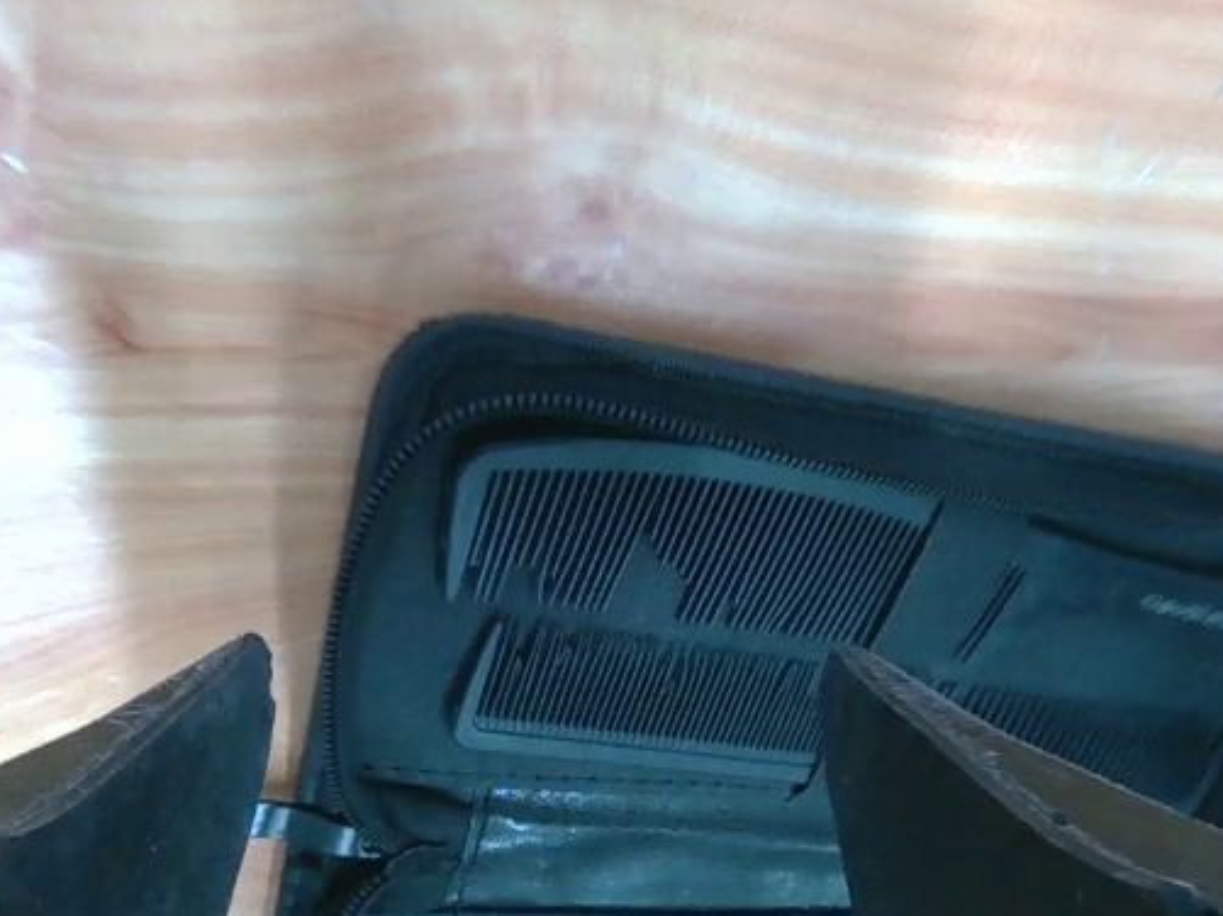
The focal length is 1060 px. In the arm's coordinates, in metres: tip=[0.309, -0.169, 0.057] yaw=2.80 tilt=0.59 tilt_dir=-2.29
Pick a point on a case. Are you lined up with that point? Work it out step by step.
Case: pixel (654, 517)
Where the gripper would land: (501, 589)
Gap right in the picture ≈ 0.025 m
Gap up in the picture ≈ 0.013 m
Picture right, in the arm's axes = (cos(yaw), sin(yaw)) = (cos(2.80), sin(2.80)) = (-0.942, 0.335)
Picture up, in the arm's axes = (-sin(yaw), cos(yaw)) = (-0.335, -0.942)
Move = gap right × picture right + gap up × picture up = 0.025 × (-0.942, 0.335) + 0.013 × (-0.335, -0.942) = (-0.028, -0.004) m
Target = tip + move = (0.309, -0.169) + (-0.028, -0.004) = (0.281, -0.173) m
Distance to move = √((-0.028)² + (-0.004)²) = 0.028 m
Lined up (within 0.02 m)? 0.028 ≥ 0.02, so no
